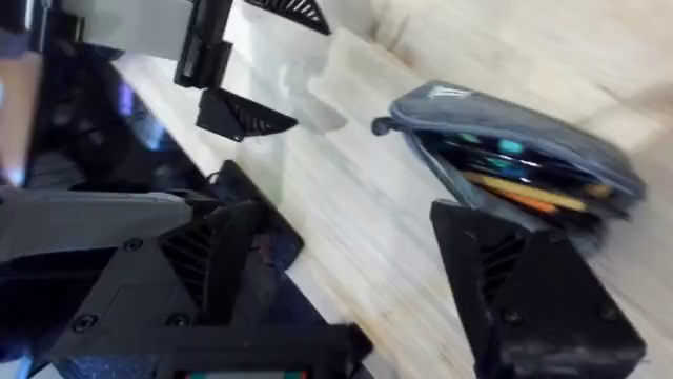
the bag @ 526,158 camera range	36 centimetres
d(point 22,144, the bag @ 526,158)	156 centimetres
point 649,142 z distance from camera	33 centimetres
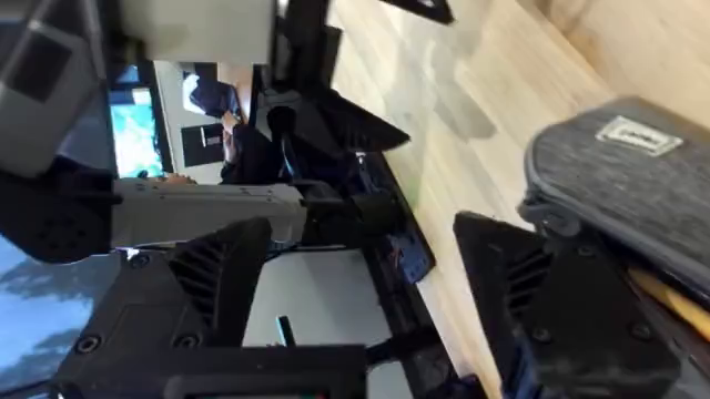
the bag @ 632,178 camera range	21 centimetres
d(the bag @ 632,178, point 87,367)	24 centimetres
point 87,367 z distance from camera	10 centimetres
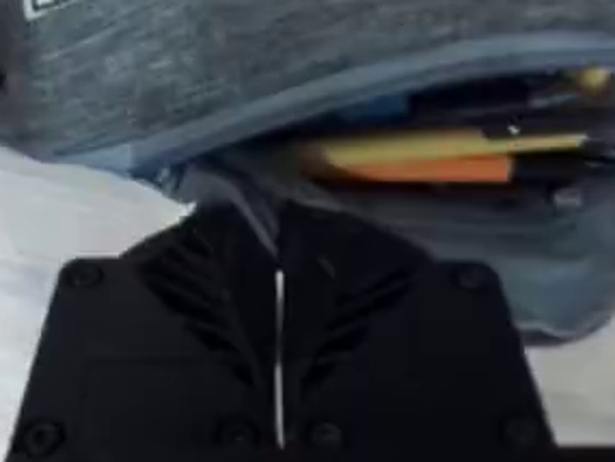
the bag @ 354,22 camera range	20 centimetres
d(the bag @ 354,22, point 553,219)	10 centimetres
point 542,137 z distance from camera	24 centimetres
